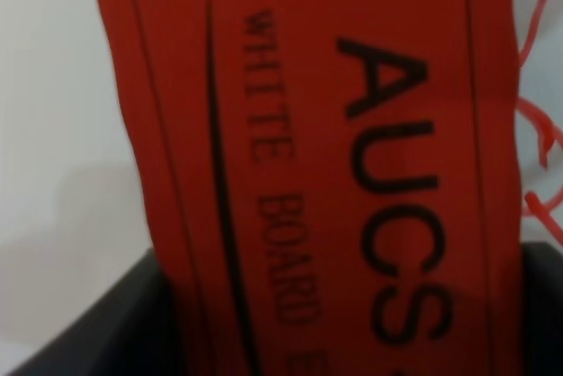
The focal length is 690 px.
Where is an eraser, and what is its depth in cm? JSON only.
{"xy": [317, 138], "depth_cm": 9.9}
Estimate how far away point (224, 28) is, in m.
0.095
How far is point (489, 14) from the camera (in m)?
0.095
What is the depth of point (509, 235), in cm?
10.4
